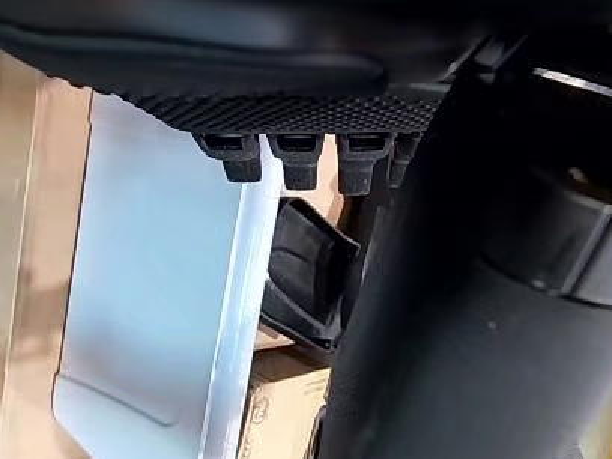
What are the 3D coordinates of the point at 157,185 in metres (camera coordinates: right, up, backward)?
(-0.147, 0.043, -0.462)

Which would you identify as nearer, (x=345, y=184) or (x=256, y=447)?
(x=345, y=184)

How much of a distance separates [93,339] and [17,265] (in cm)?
11.3

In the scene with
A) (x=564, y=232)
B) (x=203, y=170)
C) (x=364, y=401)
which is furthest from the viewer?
(x=203, y=170)

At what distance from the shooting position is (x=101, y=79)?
0.068m

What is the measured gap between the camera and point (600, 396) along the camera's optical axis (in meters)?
0.062

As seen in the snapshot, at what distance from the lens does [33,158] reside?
504 mm

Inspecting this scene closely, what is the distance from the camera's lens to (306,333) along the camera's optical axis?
21.34 inches

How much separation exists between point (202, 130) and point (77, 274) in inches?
20.22

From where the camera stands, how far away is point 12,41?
2.38 inches

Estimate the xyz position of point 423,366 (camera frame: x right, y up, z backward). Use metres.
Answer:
(0.016, -0.019, -0.063)

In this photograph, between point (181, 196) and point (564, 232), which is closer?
point (564, 232)

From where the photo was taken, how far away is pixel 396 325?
0.210 feet

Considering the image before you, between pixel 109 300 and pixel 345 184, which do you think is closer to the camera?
pixel 345 184

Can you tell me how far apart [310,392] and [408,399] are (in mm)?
518

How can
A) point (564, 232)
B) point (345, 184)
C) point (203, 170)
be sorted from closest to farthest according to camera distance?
1. point (564, 232)
2. point (345, 184)
3. point (203, 170)

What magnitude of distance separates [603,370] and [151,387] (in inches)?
18.17

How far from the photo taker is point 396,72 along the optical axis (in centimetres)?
5.9

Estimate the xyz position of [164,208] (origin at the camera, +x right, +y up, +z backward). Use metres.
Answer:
(-0.136, 0.021, -0.453)

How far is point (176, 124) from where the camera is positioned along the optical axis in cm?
10.3

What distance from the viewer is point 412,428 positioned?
0.221ft

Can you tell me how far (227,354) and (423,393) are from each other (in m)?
0.340

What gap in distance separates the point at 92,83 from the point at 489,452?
3.14 inches
